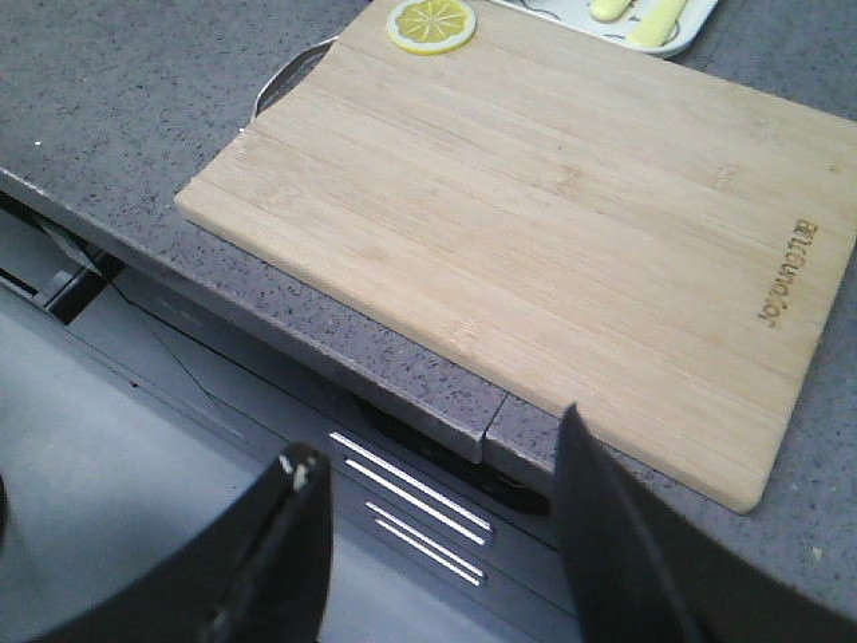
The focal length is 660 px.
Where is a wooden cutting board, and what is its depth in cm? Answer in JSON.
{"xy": [613, 228], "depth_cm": 34.7}
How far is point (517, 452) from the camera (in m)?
0.305
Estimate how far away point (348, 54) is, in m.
0.427
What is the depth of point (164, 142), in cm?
41.7
